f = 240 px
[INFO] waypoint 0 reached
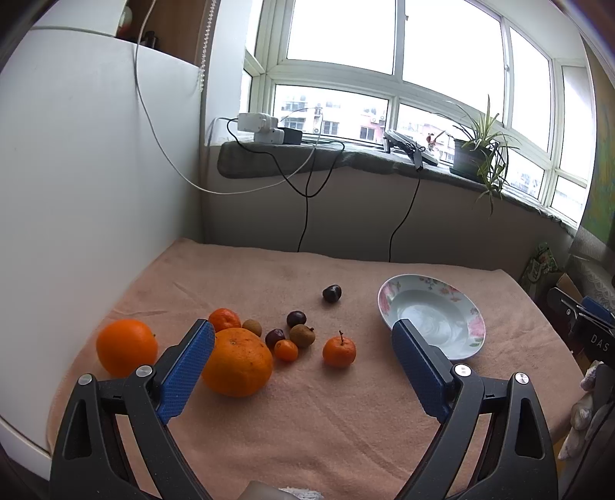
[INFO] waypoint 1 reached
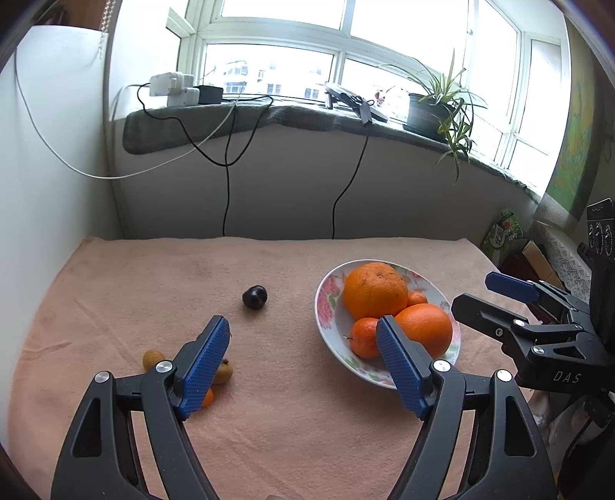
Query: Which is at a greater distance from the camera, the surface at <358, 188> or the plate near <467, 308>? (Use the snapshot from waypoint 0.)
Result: the surface at <358, 188>
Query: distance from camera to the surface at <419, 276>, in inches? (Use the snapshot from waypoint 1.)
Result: 11.6 in
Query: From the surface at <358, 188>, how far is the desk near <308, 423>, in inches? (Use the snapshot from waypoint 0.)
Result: 19.3 in
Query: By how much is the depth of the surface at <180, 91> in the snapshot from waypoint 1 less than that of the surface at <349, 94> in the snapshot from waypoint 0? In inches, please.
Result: 29.2 in
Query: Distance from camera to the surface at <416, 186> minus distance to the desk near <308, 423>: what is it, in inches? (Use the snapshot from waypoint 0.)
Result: 13.6 in
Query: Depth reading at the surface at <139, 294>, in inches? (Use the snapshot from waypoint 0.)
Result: 11.8 in
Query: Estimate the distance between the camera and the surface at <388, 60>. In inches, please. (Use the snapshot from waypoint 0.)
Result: 36.2 in
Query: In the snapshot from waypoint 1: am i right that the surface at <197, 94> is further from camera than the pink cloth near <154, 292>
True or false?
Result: true
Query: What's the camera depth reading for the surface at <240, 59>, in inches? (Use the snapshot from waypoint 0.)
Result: 22.4 in
